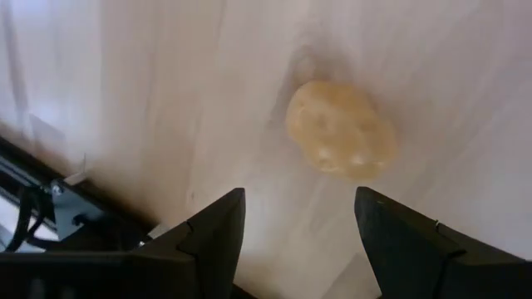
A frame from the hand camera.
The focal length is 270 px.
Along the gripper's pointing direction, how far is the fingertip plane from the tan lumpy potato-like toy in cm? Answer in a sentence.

The fingertips would draw even with the tan lumpy potato-like toy after a forward move of 2.3 cm.

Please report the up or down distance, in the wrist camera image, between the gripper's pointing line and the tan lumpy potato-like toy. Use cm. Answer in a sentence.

The gripper's vertical error to the tan lumpy potato-like toy, expressed in its own frame, is 1.9 cm up.

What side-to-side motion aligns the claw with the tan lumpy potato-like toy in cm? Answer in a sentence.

Compared with the fingertips, the tan lumpy potato-like toy sits off to the side by 2.5 cm to the right.

